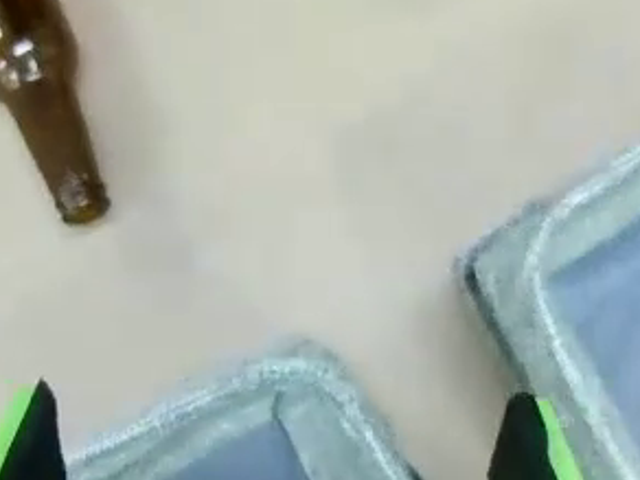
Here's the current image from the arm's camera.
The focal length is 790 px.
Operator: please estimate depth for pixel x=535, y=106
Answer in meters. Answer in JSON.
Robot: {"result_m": 0.367}
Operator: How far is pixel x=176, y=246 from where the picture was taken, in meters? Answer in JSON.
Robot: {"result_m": 0.358}
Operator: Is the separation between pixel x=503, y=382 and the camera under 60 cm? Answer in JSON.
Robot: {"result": true}
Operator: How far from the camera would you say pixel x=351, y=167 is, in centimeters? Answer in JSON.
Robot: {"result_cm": 36.4}
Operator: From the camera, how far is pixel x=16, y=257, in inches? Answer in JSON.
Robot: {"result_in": 14.5}
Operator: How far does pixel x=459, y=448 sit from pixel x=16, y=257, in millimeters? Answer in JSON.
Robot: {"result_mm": 227}
